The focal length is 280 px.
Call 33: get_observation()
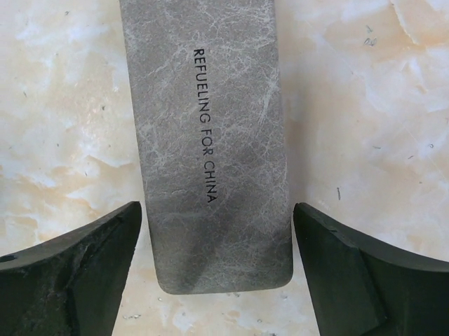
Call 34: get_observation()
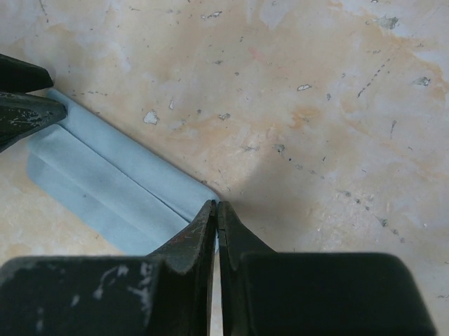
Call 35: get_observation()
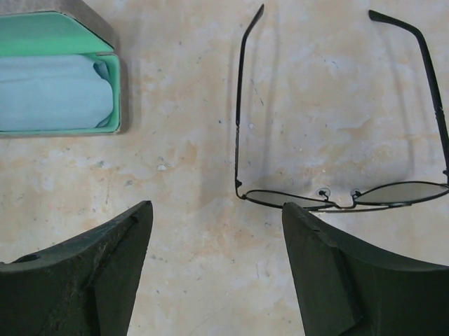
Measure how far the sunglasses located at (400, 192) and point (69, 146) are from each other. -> approx. 28 cm
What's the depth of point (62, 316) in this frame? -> approx. 7 cm
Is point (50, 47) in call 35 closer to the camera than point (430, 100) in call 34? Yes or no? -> no
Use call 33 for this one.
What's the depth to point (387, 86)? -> approx. 15 cm
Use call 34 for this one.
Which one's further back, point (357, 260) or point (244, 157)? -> point (244, 157)
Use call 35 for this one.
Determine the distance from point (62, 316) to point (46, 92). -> approx. 23 cm
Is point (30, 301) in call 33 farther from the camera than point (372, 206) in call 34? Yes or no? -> no
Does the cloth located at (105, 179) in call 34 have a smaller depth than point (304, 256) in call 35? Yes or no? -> no
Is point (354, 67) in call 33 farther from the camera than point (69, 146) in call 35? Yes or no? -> no
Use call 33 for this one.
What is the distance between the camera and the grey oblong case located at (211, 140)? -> approx. 12 cm
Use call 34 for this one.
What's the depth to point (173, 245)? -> approx. 9 cm
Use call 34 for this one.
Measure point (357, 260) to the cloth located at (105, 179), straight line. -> approx. 16 cm
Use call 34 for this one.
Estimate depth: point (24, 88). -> approx. 16 cm
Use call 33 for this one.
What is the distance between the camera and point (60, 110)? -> approx. 16 cm
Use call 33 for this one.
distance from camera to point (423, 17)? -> approx. 14 cm
